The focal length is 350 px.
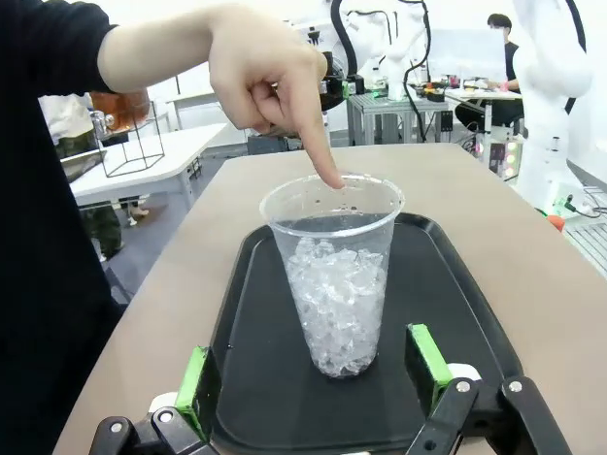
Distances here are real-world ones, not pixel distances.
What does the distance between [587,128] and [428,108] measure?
179.8cm

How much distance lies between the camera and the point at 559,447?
6.1 cm

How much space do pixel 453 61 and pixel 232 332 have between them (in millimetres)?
2515

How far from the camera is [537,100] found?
622mm

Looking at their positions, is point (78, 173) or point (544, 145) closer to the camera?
point (544, 145)

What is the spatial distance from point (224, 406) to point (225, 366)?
0.043 meters

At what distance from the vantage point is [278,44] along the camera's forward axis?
0.236 metres

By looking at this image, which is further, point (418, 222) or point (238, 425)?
point (418, 222)

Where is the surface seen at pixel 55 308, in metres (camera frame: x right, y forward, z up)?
(-0.305, 0.346, -0.093)

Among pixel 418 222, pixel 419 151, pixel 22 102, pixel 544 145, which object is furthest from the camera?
pixel 419 151

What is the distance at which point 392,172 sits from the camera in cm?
68.6

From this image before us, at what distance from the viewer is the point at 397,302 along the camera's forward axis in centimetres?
35.2

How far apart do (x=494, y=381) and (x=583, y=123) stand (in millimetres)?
3515

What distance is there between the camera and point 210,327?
0.346m

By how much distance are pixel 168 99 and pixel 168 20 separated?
3473mm

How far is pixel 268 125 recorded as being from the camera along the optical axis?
0.279 meters

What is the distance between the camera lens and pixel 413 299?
0.353 metres

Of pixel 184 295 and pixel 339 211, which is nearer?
pixel 339 211

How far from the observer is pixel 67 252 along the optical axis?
0.390m

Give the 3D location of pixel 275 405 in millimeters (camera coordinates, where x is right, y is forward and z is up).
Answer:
(-23, 255, -142)

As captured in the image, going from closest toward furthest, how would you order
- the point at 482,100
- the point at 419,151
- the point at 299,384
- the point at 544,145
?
the point at 299,384 → the point at 544,145 → the point at 419,151 → the point at 482,100

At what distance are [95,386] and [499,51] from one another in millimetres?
2546

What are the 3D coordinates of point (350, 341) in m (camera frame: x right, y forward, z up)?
(0.034, 0.247, -0.083)
